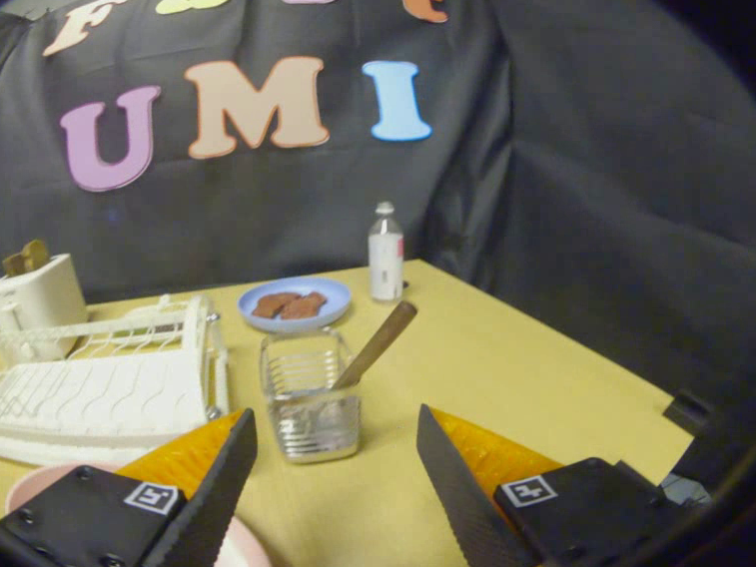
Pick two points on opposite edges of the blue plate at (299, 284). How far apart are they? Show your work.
Actual span ≈ 18.9 cm
Edge pixels: (240, 310), (349, 298)
Span in pixels = sqrt((349 - 240)^2 + (310 - 298)^2) = 110 px
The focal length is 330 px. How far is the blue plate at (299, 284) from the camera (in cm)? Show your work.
Distance = focal length * actual span / span in pixels = 330 * 18.9 / 110 = 56.7 cm
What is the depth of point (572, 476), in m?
0.061
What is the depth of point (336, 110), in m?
0.715
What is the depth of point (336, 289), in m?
0.590
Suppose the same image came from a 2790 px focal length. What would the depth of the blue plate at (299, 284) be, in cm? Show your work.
Distance = focal length * actual span / span in pixels = 2790 * 18.9 / 110 = 479.4 cm
